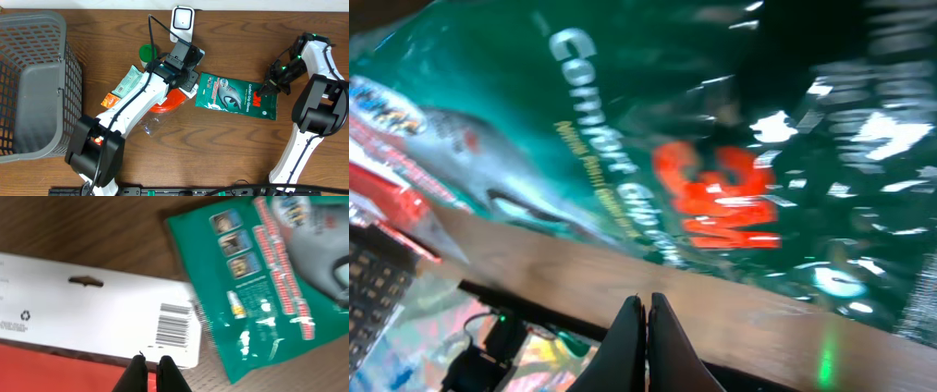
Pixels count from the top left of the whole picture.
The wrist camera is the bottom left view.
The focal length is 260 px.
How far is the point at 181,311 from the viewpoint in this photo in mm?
222

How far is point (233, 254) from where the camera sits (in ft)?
0.689

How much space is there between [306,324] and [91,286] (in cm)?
17.5

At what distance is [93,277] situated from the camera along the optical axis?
8.53 inches

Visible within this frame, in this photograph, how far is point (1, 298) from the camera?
204mm

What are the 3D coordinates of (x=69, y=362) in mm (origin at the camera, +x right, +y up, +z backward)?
(-81, -53, -202)

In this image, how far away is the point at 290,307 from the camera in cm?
21.5

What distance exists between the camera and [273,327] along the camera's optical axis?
0.215 metres

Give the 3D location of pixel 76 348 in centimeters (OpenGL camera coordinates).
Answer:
(-7.7, -4.3, -20.5)

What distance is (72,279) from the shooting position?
0.216 metres

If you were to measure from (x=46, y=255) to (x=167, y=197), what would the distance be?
0.121m

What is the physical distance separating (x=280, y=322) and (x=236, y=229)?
8.1cm

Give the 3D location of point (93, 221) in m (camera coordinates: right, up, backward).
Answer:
(-0.073, 0.065, -0.228)

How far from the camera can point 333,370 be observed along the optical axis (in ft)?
0.795

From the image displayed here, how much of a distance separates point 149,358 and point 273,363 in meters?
0.099

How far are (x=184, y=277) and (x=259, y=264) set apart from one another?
2.42 inches

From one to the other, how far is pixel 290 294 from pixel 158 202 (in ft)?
0.451

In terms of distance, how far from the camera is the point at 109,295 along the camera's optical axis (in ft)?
0.703
